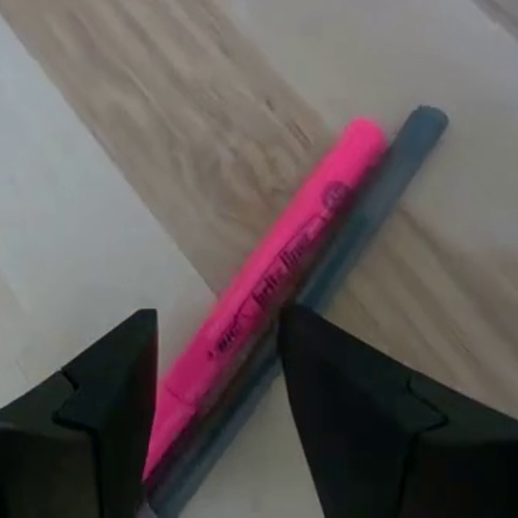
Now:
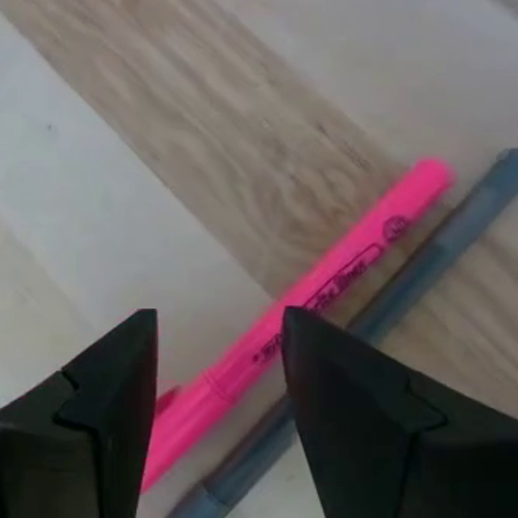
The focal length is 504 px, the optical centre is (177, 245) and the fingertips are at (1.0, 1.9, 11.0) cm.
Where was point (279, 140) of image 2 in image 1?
[226, 112]
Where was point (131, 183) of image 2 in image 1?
[68, 144]
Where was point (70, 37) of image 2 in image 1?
out of view
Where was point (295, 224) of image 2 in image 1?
[231, 197]
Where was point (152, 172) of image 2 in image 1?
[92, 135]
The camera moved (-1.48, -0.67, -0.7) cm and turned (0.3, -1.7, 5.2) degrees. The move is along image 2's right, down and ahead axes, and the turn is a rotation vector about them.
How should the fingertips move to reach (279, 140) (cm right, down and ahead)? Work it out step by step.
Same point in image 1: (226, 112)
Lens distortion: small
Corrected for the turn = (226, 112) rotated by (-0.3, 1.7, -5.2) degrees = (229, 110)
Shift in x = 229 - 279 = -50 px
Pixels from centre = 229 - 177 = 52 px
Depth = (focal length * move right - pixels from centre * move ahead) / shift = (504 * (-1.48) - 52 * (-0.7)) / (-50) = (-745.92 - (-36.4)) / (-50) = -709.52 / (-50) = 14.2 cm
Right of the camera = (x - centre x) * depth / focal length = (279 - 177) * 14.2 / 504 = 2.9 cm
Down from the camera = (y - centre y) * depth / focal length = (140 - 245) * 14.2 / 504 = -3.0 cm
From the fingertips = (right, down, depth) - fingertips = (2.9, -3.0, 14.2) - (1.0, 1.9, 11.0) = (1.9, -4.9, 3.2) cm
Would closing now pinch that exact spot? no
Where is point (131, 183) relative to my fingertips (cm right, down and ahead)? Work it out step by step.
Same point in image 1: (68, 144)
Lens distortion: small
Corrected for the turn = (68, 144) rotated by (-0.3, 1.7, -5.2) degrees = (75, 157)
Shift in x = 75 - 131 = -56 px
Pixels from centre = 75 - 177 = -102 px
Depth = (focal length * move right - pixels from centre * move ahead) / shift = (504 * (-1.48) - (-102) * (-0.7)) / (-56) = (-745.92 - 71.4) / (-56) = -817.32 / (-56) = 14.6 cm
Right of the camera = (x - centre x) * depth / focal length = (131 - 177) * 14.6 / 504 = -1.3 cm
Down from the camera = (y - centre y) * depth / focal length = (183 - 245) * 14.6 / 504 = -1.8 cm
From the fingertips = (right, down, depth) - fingertips = (-1.3, -1.8, 14.6) - (1.0, 1.9, 11.0) = (-2.3, -3.7, 3.6) cm
Would closing now pinch that exact spot? no
